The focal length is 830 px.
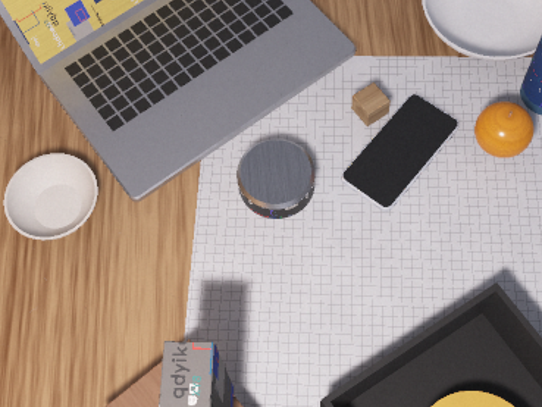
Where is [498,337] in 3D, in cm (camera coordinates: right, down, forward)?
(22.8, 13.3, 84.5)

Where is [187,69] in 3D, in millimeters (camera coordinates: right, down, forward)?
(-99, -159, 981)

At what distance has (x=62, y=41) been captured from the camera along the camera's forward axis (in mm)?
987

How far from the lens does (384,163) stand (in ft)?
3.030

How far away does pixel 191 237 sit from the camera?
2.981 feet

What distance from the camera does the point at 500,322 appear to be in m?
0.825

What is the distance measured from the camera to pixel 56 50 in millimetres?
989

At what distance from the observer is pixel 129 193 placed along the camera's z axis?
92.0cm

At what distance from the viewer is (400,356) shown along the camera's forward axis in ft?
2.547

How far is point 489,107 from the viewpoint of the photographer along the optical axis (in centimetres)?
90.0

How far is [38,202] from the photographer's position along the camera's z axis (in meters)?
0.930

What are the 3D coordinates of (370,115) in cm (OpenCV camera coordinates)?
(11.2, -9.9, 93.1)
